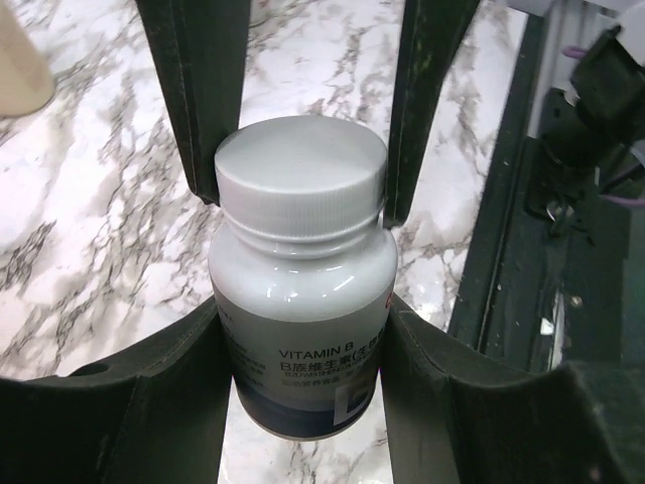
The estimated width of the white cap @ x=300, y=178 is 3 cm.
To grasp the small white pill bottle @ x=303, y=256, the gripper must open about 4 cm.
